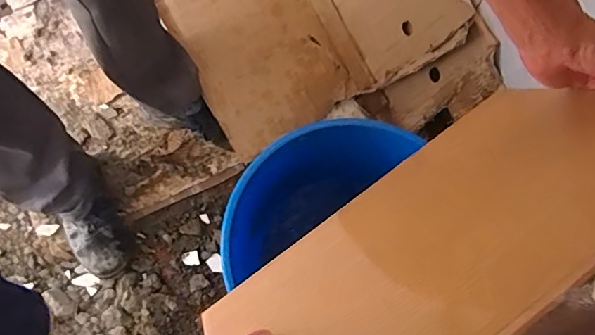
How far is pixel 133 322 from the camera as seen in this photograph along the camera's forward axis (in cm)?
88.5

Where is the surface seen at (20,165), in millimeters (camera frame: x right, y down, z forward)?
(-424, -1, 739)

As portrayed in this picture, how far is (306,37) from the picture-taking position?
3.245 ft

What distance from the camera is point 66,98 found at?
1.039 m

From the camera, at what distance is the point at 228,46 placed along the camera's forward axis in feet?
3.103

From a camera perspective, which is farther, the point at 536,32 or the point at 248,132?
the point at 248,132

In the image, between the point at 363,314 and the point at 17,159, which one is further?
the point at 17,159

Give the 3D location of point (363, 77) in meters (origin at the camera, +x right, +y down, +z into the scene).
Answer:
(0.140, -0.187, 1.014)

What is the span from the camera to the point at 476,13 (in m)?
0.746

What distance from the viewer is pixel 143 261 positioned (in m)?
0.925

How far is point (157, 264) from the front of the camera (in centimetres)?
92.7

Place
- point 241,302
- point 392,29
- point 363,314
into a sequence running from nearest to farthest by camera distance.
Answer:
1. point 363,314
2. point 241,302
3. point 392,29

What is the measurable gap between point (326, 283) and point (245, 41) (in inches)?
25.50

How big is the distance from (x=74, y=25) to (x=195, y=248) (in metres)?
0.571

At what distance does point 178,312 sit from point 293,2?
2.149 ft

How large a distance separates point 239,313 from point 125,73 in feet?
1.477

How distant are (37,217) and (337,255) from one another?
0.724 metres

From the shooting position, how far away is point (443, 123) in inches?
34.89

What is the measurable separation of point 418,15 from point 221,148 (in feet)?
1.484

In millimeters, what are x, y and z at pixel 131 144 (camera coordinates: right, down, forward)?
(-342, -45, 996)

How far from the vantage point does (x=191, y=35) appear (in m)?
0.930

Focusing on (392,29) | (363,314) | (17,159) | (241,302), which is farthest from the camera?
(392,29)

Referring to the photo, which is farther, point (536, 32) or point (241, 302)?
point (241, 302)
